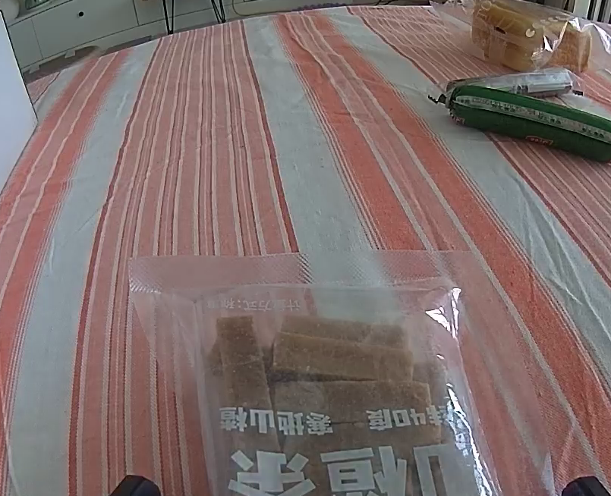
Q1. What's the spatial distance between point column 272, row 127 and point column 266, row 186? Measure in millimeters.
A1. 55

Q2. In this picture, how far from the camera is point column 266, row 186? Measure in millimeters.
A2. 202

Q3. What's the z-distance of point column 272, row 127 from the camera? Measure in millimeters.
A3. 243

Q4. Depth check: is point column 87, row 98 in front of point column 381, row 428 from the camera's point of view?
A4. No.

